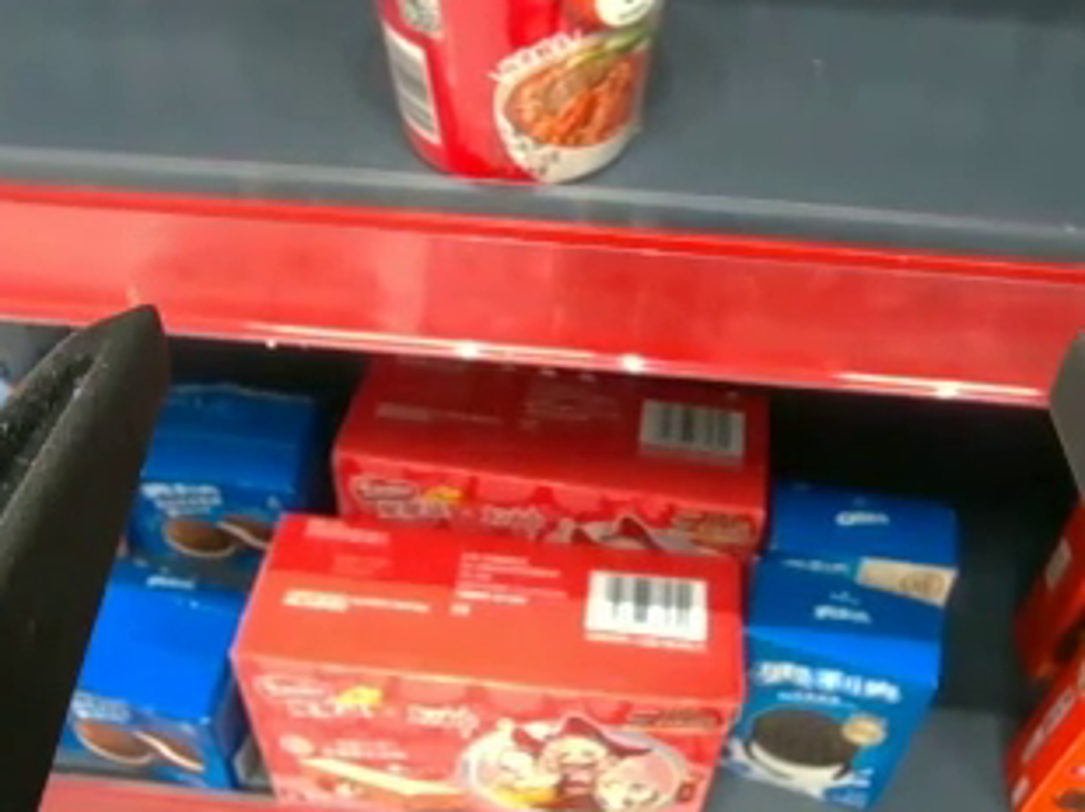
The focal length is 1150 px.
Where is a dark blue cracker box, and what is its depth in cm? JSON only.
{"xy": [155, 719], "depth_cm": 60.0}
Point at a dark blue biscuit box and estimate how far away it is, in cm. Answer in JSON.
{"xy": [855, 568], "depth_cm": 58.2}
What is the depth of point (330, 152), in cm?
33.7
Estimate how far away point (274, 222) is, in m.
0.323
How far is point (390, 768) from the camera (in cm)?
59.7
